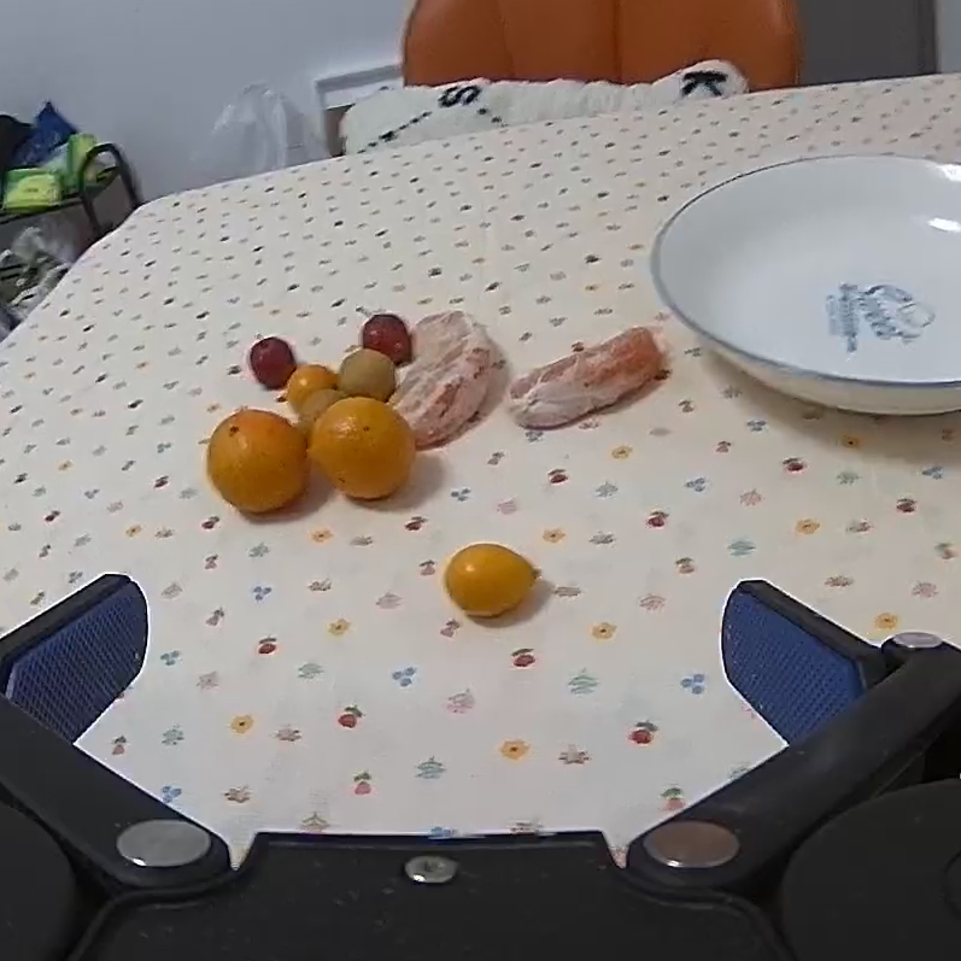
- If the empty white bowl seen at x=888, y=286 were dragged vertically to the bottom of the photo, would the bottom-left quarter contain it?
- No
- If someone blew on the empty white bowl seen at x=888, y=286 from the side facing away from the middle of the photo, which way would it drift in the image, right or left?
- Left
